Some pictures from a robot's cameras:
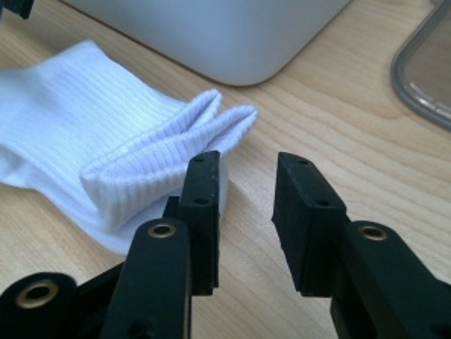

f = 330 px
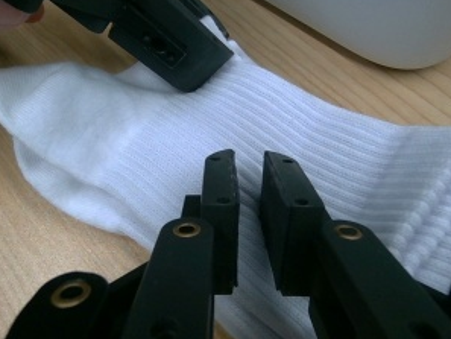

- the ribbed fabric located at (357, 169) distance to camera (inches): 4.3
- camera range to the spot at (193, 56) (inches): 4.8
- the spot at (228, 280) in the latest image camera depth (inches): 3.0
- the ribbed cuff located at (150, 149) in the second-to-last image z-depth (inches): 5.0
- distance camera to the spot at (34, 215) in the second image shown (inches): 4.6
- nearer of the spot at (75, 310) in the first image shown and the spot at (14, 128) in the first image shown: spot at (75, 310) in the first image shown
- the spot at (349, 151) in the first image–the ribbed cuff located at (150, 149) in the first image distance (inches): 4.2
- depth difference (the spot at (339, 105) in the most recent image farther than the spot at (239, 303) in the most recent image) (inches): 1.8
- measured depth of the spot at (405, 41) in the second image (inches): 5.1
